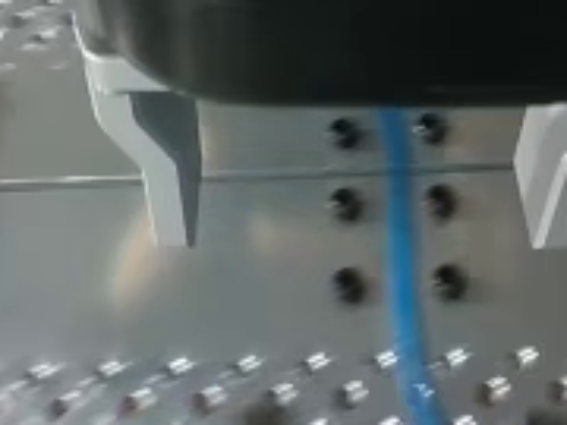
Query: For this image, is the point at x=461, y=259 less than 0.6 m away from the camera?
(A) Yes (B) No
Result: (A) Yes
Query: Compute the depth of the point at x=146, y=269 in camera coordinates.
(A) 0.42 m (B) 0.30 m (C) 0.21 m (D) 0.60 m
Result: (B) 0.30 m
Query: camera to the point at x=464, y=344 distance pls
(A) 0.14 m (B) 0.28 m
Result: (B) 0.28 m
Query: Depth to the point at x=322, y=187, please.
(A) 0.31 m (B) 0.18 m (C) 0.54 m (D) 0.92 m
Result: (A) 0.31 m
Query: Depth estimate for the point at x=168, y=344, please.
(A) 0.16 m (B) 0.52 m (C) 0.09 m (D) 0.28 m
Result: (D) 0.28 m
